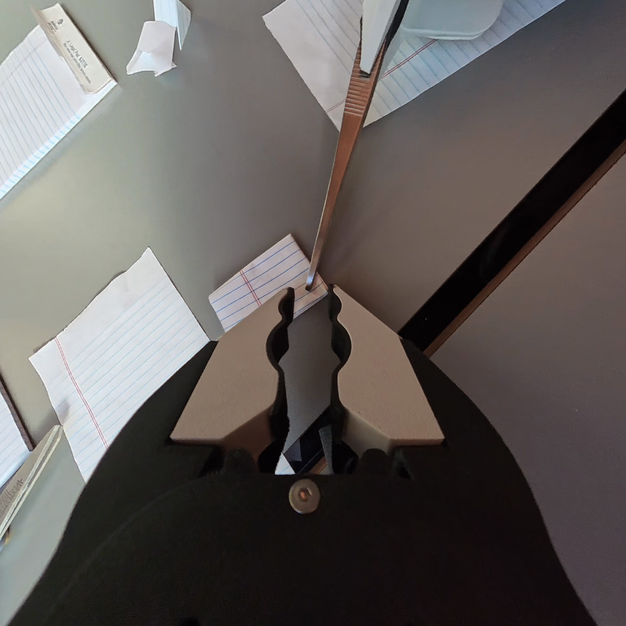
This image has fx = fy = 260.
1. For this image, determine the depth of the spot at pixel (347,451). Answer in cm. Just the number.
14.1
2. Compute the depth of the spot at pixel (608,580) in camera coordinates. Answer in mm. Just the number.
110
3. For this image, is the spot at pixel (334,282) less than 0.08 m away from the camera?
No.
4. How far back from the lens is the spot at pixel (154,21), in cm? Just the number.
21.0
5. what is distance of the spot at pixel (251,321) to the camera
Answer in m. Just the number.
0.104
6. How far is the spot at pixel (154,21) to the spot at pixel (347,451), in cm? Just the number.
34.7
